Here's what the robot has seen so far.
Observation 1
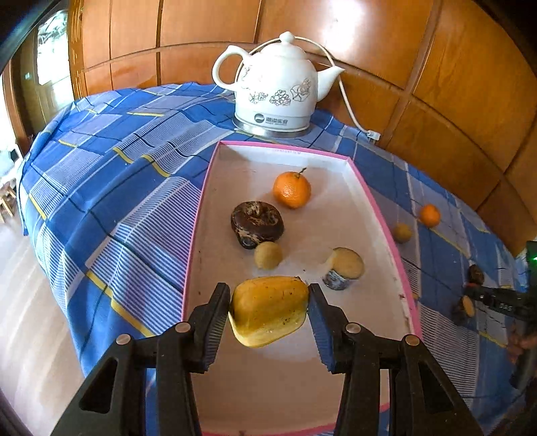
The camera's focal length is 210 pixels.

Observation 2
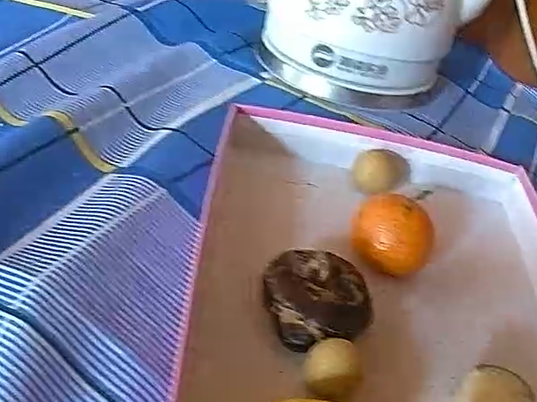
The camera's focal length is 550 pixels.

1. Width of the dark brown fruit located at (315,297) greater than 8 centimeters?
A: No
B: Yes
A
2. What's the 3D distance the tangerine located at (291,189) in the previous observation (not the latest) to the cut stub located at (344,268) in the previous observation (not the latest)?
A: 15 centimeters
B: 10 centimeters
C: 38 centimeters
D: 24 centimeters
B
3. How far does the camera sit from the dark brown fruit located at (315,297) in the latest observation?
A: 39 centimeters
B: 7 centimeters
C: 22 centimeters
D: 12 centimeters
C
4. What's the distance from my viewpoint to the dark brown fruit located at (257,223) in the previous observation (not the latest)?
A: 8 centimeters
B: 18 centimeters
B
